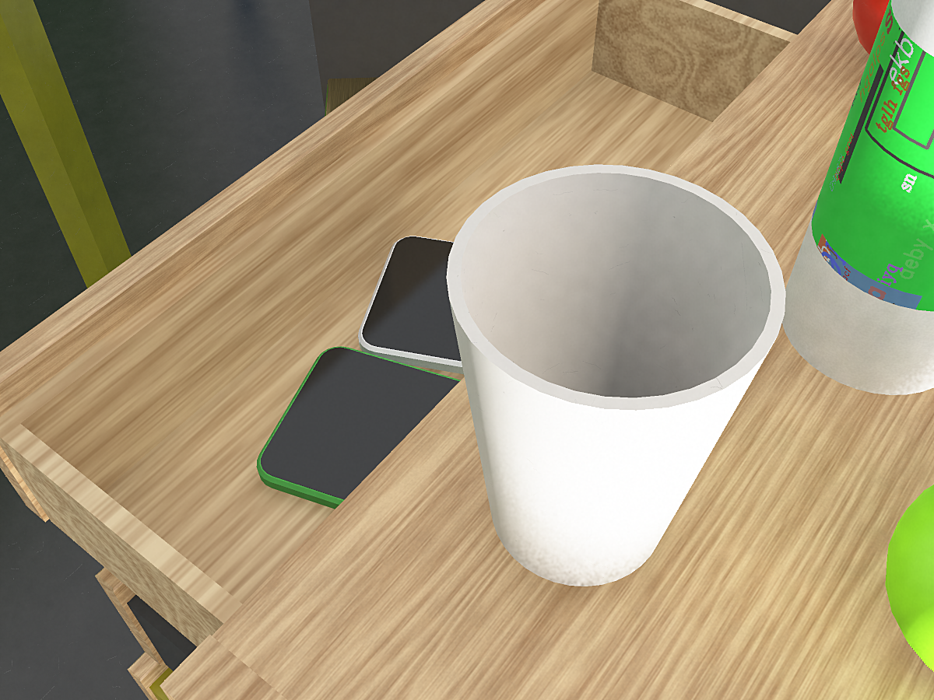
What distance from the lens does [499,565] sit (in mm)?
275

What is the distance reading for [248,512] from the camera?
0.398 metres

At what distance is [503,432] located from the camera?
0.216 metres

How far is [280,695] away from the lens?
0.251m

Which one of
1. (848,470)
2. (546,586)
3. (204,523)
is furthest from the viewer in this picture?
(204,523)

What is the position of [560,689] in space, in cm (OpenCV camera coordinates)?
(2.4, 8.8, 25.2)

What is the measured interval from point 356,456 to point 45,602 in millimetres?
1586

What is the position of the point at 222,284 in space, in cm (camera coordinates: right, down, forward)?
(-10.0, -2.7, 40.3)

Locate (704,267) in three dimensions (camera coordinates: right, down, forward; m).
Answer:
(0.057, -0.020, 0.235)

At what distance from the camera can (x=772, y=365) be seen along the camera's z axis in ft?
1.047

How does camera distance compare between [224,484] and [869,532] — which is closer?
[869,532]

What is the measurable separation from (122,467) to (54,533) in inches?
63.17

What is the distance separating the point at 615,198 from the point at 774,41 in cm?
31.5

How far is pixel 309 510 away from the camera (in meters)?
0.398

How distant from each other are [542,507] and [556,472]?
21 mm

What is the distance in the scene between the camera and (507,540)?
0.270 m

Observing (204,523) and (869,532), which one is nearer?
(869,532)

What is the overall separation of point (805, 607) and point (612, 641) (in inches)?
2.13

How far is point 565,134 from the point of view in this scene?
1.804ft

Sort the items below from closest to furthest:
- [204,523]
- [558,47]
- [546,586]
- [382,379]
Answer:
1. [546,586]
2. [204,523]
3. [382,379]
4. [558,47]

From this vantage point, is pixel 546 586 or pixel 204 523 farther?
pixel 204 523

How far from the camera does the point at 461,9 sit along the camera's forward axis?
4.026 feet

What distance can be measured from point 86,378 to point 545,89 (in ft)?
1.007
